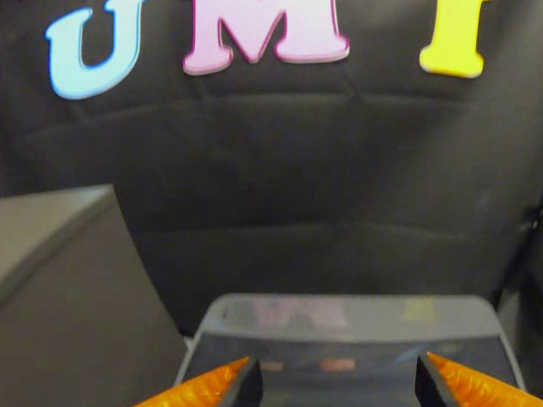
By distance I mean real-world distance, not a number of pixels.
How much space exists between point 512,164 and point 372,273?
48.4 cm

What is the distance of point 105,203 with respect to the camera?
0.902ft

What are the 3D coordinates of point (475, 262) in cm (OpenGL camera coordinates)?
(55.6, -18.1, -74.4)

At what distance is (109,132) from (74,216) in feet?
1.825

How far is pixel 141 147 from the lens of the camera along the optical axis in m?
0.710

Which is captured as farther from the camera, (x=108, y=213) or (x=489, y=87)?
(x=489, y=87)

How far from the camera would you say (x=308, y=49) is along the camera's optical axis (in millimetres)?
573

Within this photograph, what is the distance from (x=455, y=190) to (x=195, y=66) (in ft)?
2.173

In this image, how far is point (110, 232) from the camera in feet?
0.904

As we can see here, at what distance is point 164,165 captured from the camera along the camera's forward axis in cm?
72.3

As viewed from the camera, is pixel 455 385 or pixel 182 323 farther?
pixel 182 323

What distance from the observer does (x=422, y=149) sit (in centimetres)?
62.9

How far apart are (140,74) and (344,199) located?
1.892 feet

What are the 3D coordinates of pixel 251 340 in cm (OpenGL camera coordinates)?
(-2.8, -17.2, -32.8)

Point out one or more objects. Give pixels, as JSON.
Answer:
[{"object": "lid", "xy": [348, 315]}]

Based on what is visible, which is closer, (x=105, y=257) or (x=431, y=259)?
(x=105, y=257)

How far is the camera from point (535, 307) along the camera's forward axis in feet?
2.092

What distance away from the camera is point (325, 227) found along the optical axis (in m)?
0.746
